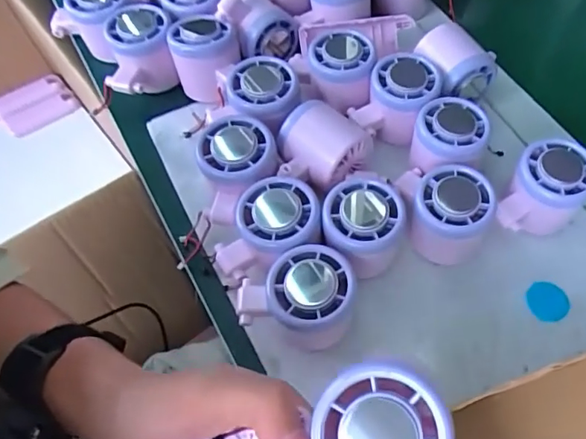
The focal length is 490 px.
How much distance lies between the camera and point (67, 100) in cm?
85.7

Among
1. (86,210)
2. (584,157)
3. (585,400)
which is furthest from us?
(86,210)

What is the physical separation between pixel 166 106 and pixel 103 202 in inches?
5.79

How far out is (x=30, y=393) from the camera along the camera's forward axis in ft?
1.004

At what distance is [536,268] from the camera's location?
0.337 meters

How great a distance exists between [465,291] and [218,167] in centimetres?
19.4

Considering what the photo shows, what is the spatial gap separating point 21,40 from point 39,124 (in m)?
0.131

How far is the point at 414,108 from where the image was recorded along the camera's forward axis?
1.217 feet

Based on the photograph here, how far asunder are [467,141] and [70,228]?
39.9cm

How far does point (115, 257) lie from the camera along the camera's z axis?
1.867 ft

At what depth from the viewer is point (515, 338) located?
1.061ft

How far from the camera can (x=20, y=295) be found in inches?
15.02

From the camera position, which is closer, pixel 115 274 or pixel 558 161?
pixel 558 161

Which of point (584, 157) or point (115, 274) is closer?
point (584, 157)

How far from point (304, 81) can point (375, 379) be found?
0.950 ft

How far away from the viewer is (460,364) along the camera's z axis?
1.068 feet

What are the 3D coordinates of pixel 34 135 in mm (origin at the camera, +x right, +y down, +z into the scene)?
(-396, -131, 847)

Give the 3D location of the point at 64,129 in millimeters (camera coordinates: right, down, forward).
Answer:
(-351, -142, 843)

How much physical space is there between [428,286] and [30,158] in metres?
0.727

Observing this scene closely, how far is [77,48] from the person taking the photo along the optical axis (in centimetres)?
51.7

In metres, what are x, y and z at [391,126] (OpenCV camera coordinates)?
(0.082, -0.075, 0.393)

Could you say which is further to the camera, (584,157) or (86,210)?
(86,210)

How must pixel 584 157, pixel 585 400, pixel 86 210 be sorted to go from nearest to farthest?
pixel 585 400 → pixel 584 157 → pixel 86 210
